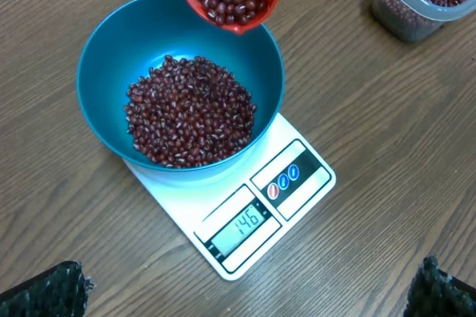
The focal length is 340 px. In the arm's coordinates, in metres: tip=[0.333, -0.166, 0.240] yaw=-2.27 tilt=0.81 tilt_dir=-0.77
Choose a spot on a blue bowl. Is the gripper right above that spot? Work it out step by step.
Blue bowl: at (154, 29)
Spot straight below the gripper: (233, 284)
Offset right in the picture ≈ -0.082 m
Offset up in the picture ≈ 0.226 m
Picture right, in the arm's axes = (cos(yaw), sin(yaw)) = (cos(-2.27), sin(-2.27)) = (-0.644, -0.765)
Picture up, in the arm's axes = (-sin(yaw), cos(yaw)) = (0.765, -0.644)
Move = offset right × picture right + offset up × picture up = -0.082 × (-0.644, -0.765) + 0.226 × (0.765, -0.644) = (0.226, -0.083) m
Target = tip + move = (0.333, -0.166) + (0.226, -0.083) = (0.559, -0.249) m
Length of the move = √(0.226² + (-0.083)²) = 0.241 m
Lined up (within 0.02 m)? 0.241 ≥ 0.02, so no
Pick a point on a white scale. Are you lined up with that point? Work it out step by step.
White scale: at (234, 206)
Spot straight below the gripper: (233, 284)
Offset right in the picture ≈ -0.001 m
Offset up in the picture ≈ 0.070 m
Picture right, in the arm's axes = (cos(yaw), sin(yaw)) = (cos(-2.27), sin(-2.27)) = (-0.644, -0.765)
Picture up, in the arm's axes = (-sin(yaw), cos(yaw)) = (0.765, -0.644)
Move = offset right × picture right + offset up × picture up = -0.001 × (-0.644, -0.765) + 0.070 × (0.765, -0.644) = (0.054, -0.044) m
Target = tip + move = (0.333, -0.166) + (0.054, -0.044) = (0.387, -0.210) m
Length of the move = √(0.054² + (-0.044)²) = 0.070 m
Lined up (within 0.02 m)? 0.070 ≥ 0.02, so no
